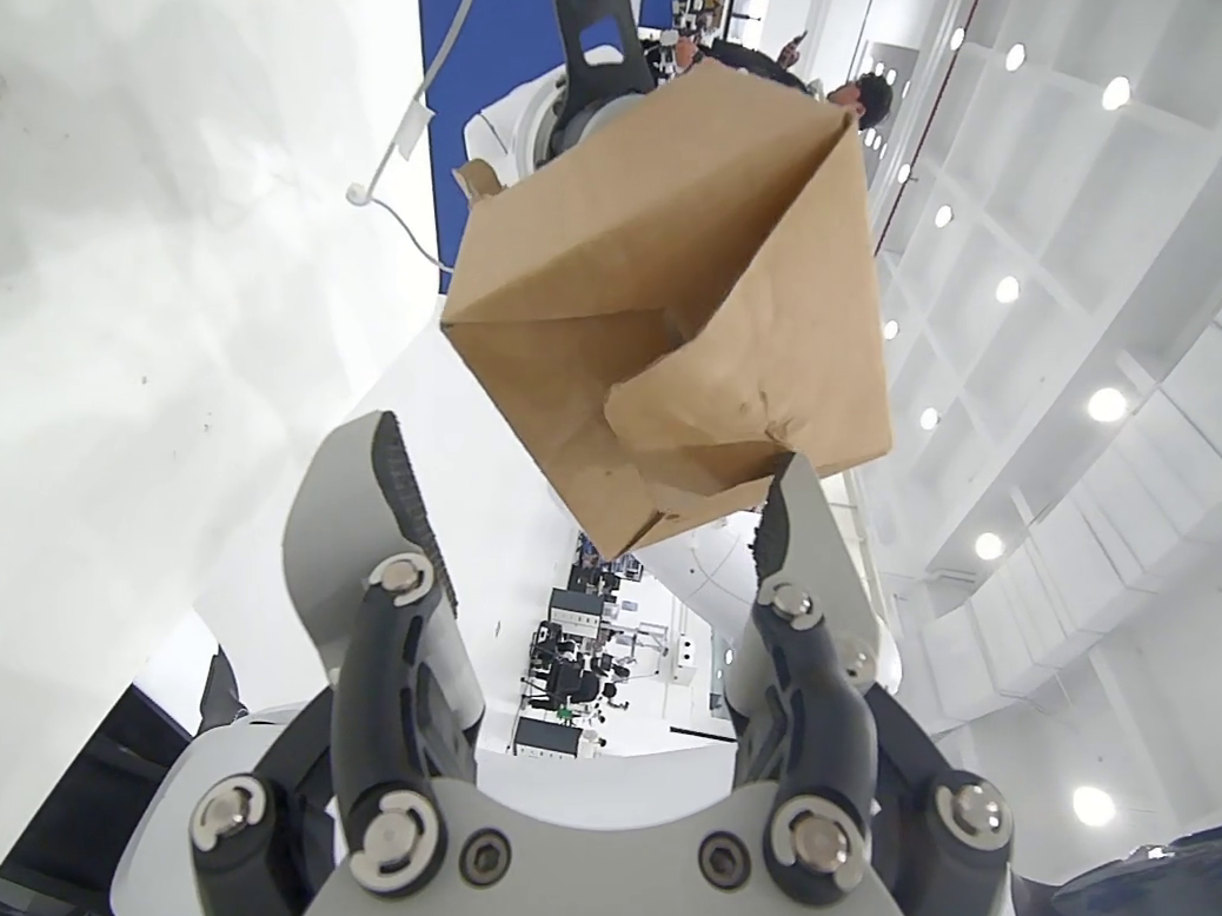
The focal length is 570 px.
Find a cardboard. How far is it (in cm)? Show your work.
Position in the image: (666, 307)
Edges: (513, 428), (866, 214)
Size in pixels = √((866 − 513)² + (428 − 214)²) = 413 px
Actual size ≈ 7.8 cm
Depth = focal length × actual size / size in pixels = 570 × 7.8 / 413 = 10.8 cm
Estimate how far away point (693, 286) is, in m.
0.105
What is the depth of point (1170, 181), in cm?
320.4
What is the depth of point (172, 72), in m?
0.266
